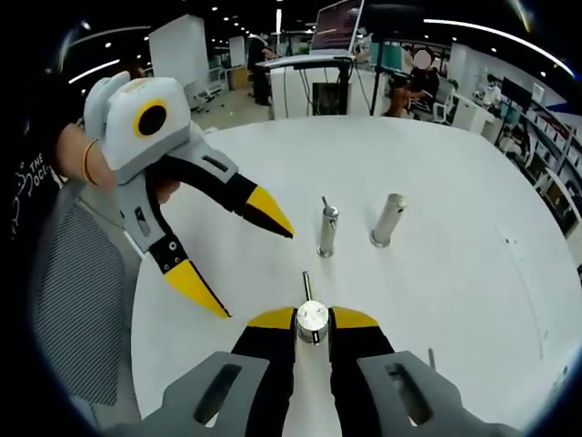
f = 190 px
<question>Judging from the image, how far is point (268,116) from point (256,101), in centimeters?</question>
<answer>90 cm.</answer>
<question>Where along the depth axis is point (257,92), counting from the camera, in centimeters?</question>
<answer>274 cm.</answer>
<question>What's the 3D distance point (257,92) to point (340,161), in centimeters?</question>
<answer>336 cm.</answer>
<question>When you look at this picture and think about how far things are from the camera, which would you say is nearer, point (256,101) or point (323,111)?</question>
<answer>Point (323,111).</answer>
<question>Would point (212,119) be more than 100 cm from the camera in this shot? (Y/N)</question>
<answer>Y.</answer>
